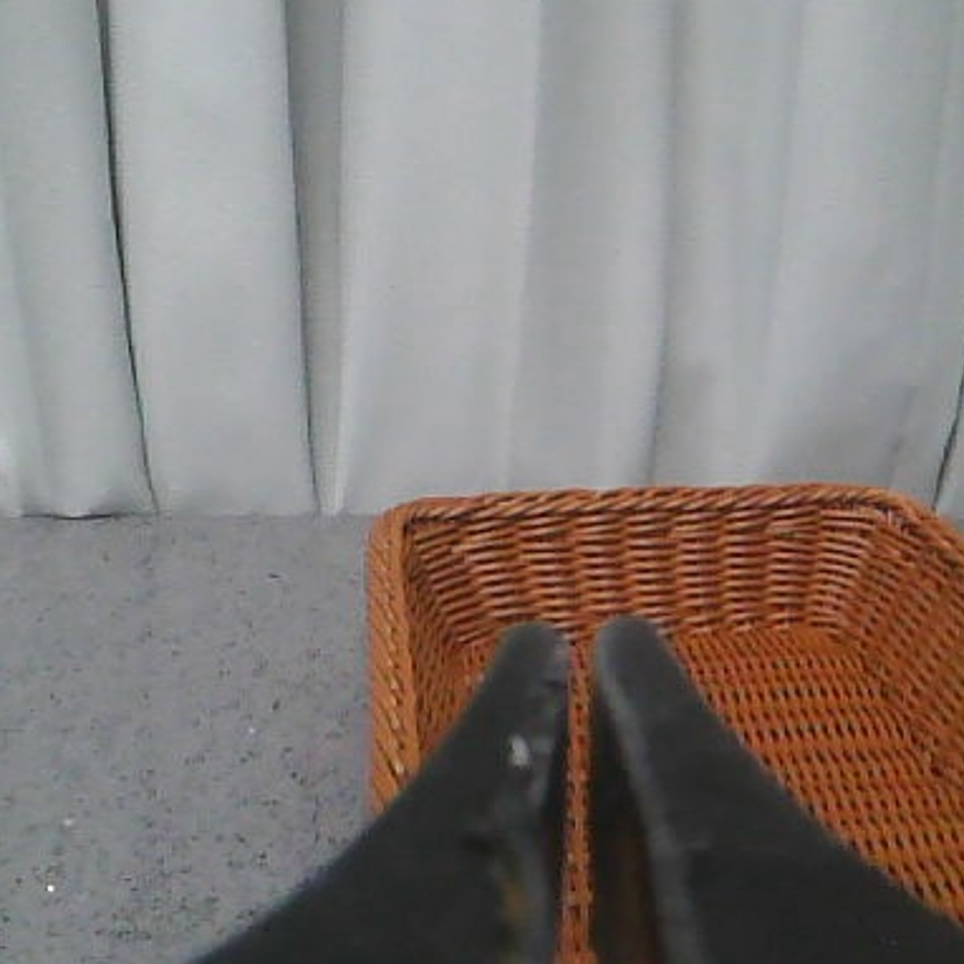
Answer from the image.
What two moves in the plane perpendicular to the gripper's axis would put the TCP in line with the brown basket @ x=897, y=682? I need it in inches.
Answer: 5.2 inches right, 7.9 inches down
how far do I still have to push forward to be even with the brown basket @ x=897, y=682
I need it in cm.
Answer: ~32.9 centimetres
